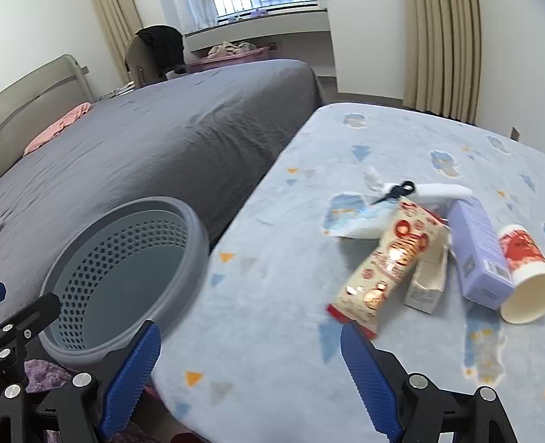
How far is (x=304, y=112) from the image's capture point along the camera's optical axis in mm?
1063

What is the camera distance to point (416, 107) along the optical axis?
1586 millimetres

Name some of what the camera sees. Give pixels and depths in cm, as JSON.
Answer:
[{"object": "snack wrapper", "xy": [388, 263], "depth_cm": 20.0}, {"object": "bin", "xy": [127, 277], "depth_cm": 42.5}, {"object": "lilac box", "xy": [478, 255], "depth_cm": 17.5}, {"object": "torn blue packet", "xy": [359, 220], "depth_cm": 23.2}, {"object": "small white carton", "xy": [426, 285], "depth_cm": 18.5}]

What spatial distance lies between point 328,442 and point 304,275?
0.15 meters

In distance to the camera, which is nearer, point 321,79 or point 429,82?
point 429,82

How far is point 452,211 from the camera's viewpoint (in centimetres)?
25.0

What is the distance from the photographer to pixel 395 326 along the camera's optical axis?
201 mm

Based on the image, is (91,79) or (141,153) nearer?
(141,153)

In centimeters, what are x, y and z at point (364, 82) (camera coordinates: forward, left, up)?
(175.6, -70.0, 106.8)

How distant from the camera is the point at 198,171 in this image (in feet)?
1.95

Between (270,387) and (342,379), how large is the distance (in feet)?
0.19

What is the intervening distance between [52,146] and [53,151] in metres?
0.25

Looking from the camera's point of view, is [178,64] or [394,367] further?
[178,64]

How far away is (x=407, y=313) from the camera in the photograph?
0.680ft

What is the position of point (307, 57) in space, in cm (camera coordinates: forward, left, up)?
(223.7, -35.8, 159.1)

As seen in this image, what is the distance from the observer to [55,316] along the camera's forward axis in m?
0.12

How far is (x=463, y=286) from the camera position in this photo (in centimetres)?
18.2

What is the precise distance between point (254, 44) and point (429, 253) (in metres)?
2.64
